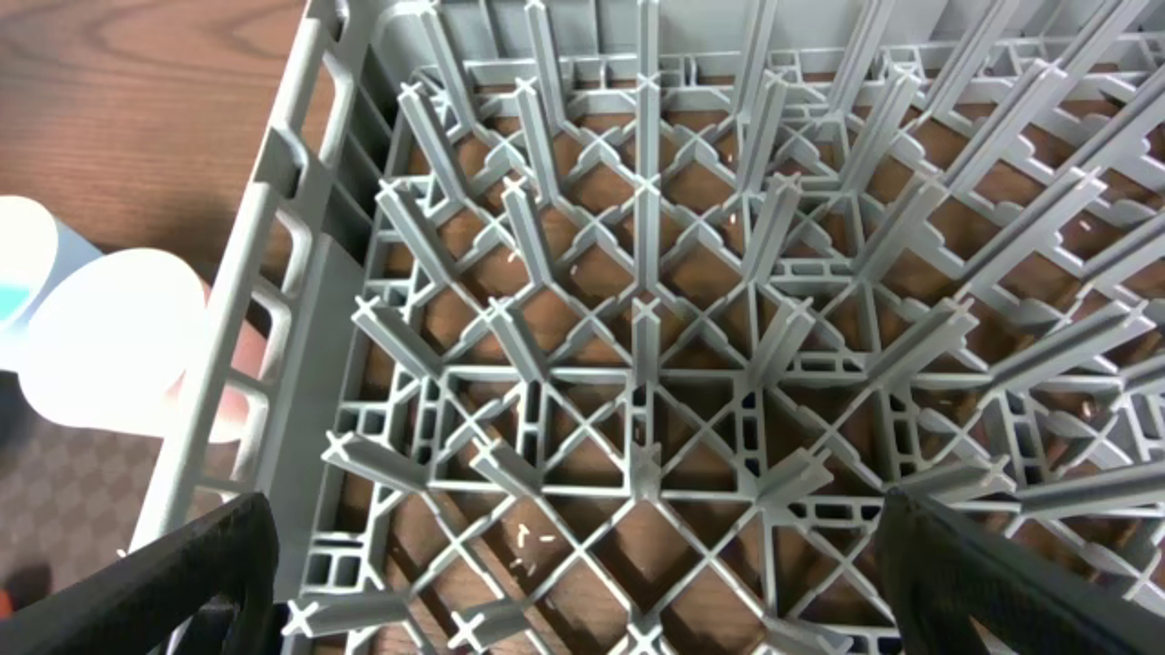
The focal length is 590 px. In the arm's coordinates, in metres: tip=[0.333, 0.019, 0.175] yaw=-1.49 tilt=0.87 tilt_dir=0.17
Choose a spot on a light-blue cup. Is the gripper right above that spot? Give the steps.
Light-blue cup: pixel (46, 251)
Where the gripper would land: (621, 578)
Error right in the picture: about -0.254 m
Error up in the picture: about 0.132 m
Picture right, in the arm's axes = (cos(yaw), sin(yaw)) = (cos(-1.49), sin(-1.49)) = (0.081, -0.997)
Picture up, in the arm's axes = (-sin(yaw), cos(yaw)) = (0.997, 0.081)
Move = error right * picture right + error up * picture up = -0.254 * (0.081, -0.997) + 0.132 * (0.997, 0.081) = (0.111, 0.264) m
Goal = tip + move = (0.333, 0.019) + (0.111, 0.264) = (0.444, 0.283) m
Length of the move = sqrt(0.111^2 + 0.264^2) = 0.286 m
Lined up (within 0.02 m)? 0.286 >= 0.02, so no
